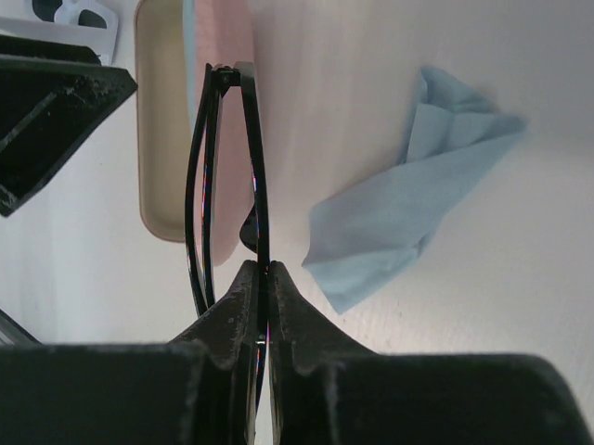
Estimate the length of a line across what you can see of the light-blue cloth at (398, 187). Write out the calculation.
Physical span: about 12.5 cm
Edge pixels: (318, 283), (478, 94)
Span in pixels = sqrt((478 - 318)^2 + (283 - 94)^2) = 248 px
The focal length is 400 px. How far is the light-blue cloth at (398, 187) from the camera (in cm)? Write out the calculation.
Depth = focal length * physical span / span in pixels = 400 * 12.5 / 248 = 20.2 cm
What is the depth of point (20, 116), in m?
0.17
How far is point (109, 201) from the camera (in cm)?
36.5
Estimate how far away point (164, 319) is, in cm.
34.8
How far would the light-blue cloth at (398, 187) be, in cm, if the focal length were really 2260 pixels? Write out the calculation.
Depth = focal length * physical span / span in pixels = 2260 * 12.5 / 248 = 113.9 cm
